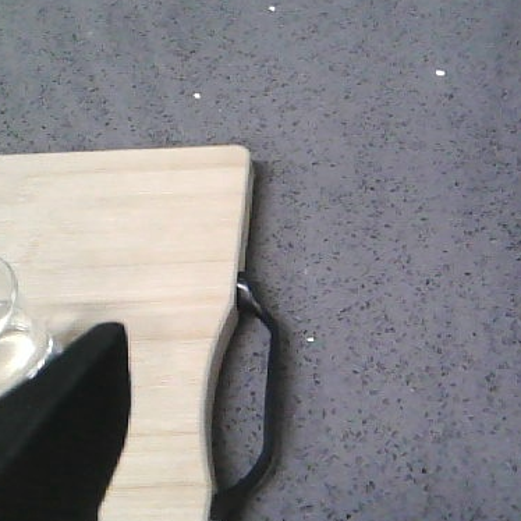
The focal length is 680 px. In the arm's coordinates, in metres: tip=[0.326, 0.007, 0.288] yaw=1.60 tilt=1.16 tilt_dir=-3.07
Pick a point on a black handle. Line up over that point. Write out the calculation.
Black handle: at (226, 502)
Going straight down, the gripper lands: below the image
Gap right in the image ≈ -0.057 m
Gap up in the image ≈ 0.037 m
Image right, in the arm's axes = (cos(yaw), sin(yaw)) = (cos(1.60), sin(1.60)) = (-0.029, 1.000)
Image up, in the arm's axes = (-sin(yaw), cos(yaw)) = (-1.000, -0.029)
Move = gap right · image right + gap up · image up = -0.057 · (-0.029, 1.000) + 0.037 · (-1.000, -0.029) = (-0.035, -0.058) m
Goal = tip + move = (0.326, 0.007) + (-0.035, -0.058) = (0.291, -0.051) m
Length of the move = √((-0.035)² + (-0.058)²) = 0.068 m
Lined up before moving (within 0.02 m)? 0.068 ≥ 0.02, so no
